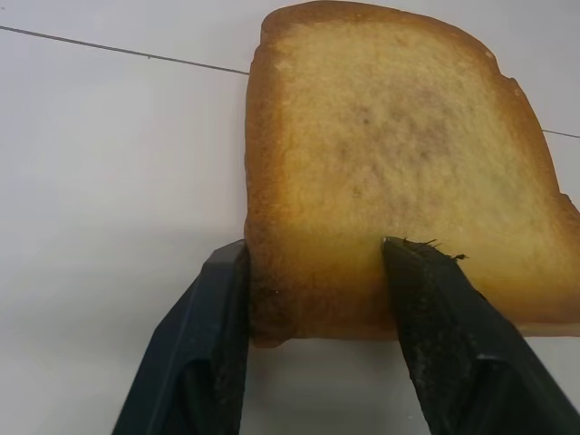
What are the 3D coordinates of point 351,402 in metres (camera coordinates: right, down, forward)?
(0.015, 0.046, 0.089)

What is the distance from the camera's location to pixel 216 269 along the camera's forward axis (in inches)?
3.07

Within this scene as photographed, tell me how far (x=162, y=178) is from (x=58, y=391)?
0.214 feet

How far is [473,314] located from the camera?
64 millimetres

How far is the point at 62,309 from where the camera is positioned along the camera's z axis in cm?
9.8

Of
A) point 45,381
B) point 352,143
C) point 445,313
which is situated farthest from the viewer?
point 352,143

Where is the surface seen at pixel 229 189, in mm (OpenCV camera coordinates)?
(-19, -9, 111)

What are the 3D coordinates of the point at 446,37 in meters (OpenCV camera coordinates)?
(0.063, -0.075, 0.146)

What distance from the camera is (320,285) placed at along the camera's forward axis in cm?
9.3

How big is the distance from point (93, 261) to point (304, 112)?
0.257 ft

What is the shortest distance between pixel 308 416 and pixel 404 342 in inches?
1.18

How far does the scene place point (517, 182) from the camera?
0.397 feet

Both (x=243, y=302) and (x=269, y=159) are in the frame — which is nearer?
(x=243, y=302)

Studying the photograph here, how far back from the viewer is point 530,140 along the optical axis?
13.2 cm

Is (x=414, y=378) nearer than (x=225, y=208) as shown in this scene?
Yes

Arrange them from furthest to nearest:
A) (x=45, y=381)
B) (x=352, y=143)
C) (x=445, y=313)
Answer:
(x=352, y=143), (x=45, y=381), (x=445, y=313)

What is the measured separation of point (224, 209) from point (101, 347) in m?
0.05

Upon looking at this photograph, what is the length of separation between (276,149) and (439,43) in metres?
0.09

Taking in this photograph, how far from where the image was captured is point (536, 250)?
0.11m

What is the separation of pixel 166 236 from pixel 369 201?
0.198 ft

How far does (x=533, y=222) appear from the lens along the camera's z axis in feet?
0.38

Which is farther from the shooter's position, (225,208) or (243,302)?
(225,208)

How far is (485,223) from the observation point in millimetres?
111
